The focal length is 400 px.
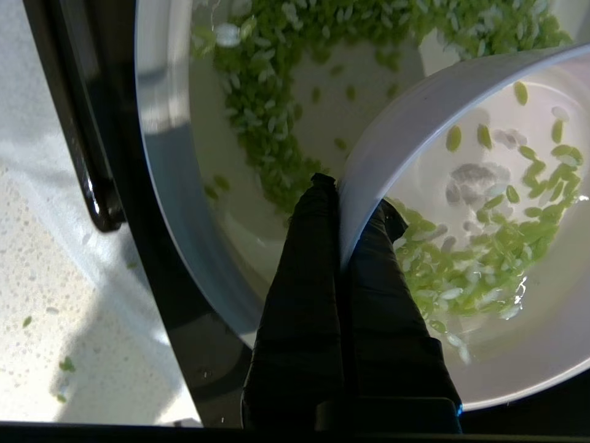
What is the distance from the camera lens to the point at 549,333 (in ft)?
0.600

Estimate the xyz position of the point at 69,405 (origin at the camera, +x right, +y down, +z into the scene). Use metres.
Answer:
(-0.184, 0.151, 0.321)

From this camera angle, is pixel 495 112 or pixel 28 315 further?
pixel 28 315

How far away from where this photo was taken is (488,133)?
15.8 cm

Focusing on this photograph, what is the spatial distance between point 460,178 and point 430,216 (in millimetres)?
20

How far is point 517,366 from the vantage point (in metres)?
0.179

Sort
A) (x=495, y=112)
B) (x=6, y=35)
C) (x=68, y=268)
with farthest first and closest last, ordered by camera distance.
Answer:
(x=68, y=268)
(x=6, y=35)
(x=495, y=112)

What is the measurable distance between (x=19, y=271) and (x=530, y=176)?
31.2 centimetres

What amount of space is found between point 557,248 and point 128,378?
1.045ft

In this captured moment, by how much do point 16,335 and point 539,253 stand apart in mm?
341

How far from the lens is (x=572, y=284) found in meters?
0.182

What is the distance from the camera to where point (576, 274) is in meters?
0.181

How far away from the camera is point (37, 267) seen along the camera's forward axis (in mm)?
273

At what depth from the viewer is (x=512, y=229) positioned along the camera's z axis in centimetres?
17.7

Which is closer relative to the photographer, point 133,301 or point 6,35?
point 6,35

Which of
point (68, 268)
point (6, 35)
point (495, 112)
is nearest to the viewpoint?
point (495, 112)

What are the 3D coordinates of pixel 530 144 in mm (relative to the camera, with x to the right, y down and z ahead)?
(96, -31, 161)

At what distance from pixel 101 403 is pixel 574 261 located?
0.352m

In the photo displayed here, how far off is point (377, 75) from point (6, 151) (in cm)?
22.6

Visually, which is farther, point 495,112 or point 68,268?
point 68,268

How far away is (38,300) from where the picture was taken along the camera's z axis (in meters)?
0.282

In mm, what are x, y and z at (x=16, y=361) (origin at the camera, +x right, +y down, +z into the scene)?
(-209, 105, 295)

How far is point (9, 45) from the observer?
211mm
